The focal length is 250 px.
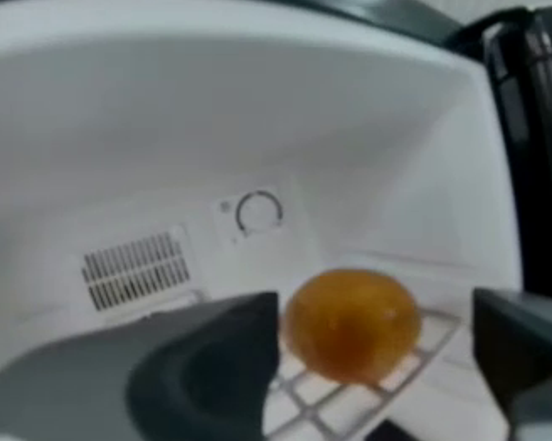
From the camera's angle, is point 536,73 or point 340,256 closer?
point 536,73

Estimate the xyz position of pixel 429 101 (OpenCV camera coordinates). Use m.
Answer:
(0.074, -0.059, 0.101)

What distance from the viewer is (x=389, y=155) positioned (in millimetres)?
148

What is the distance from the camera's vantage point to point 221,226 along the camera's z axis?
0.818 ft

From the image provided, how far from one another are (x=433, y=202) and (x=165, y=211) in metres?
0.21

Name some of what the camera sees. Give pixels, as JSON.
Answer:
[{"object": "white wire shelf", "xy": [332, 408]}, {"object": "open white fridge", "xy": [86, 140]}, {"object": "round orange fruit", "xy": [349, 324]}]

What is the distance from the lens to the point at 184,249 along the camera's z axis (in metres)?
0.24

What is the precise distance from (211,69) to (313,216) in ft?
0.69

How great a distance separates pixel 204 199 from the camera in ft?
0.79

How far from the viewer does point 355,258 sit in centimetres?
22.0

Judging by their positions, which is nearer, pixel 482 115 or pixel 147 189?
pixel 482 115

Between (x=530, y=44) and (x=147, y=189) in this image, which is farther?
(x=147, y=189)

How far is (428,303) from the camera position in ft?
0.52

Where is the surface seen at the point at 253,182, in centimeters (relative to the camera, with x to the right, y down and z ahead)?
(-2.3, -3.6, 25.4)

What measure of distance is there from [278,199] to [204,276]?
3.96 inches

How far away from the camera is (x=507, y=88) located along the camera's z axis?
0.08 metres

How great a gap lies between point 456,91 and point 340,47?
0.08 metres

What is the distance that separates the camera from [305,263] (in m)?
0.28
